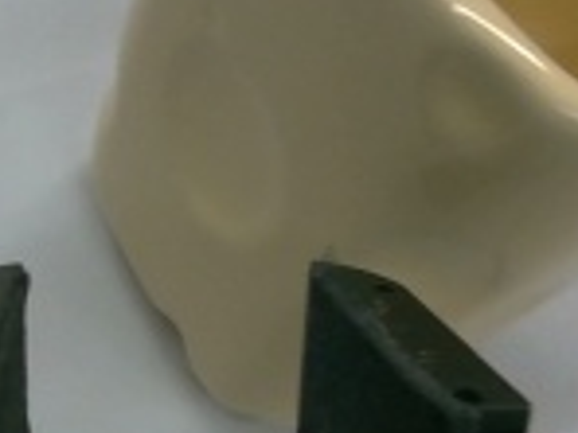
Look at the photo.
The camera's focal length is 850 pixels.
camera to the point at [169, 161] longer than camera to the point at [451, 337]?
yes
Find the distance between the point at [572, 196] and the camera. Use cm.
approx. 10.0 centimeters
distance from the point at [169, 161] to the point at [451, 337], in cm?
approx. 7.7 centimeters
